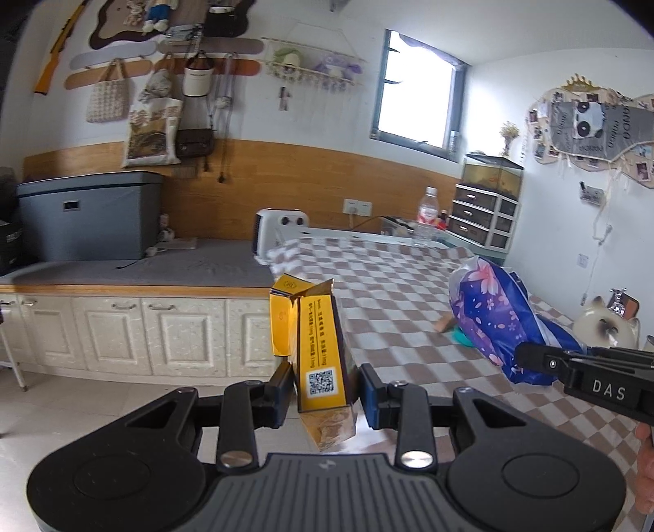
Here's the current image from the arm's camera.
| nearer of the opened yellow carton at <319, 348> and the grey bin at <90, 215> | the opened yellow carton |
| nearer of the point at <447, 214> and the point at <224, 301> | the point at <224, 301> |
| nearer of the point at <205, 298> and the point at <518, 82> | the point at <205, 298> |
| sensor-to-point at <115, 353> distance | 1046 mm |
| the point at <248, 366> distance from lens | 1233 mm |
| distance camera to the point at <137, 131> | 1189 mm |
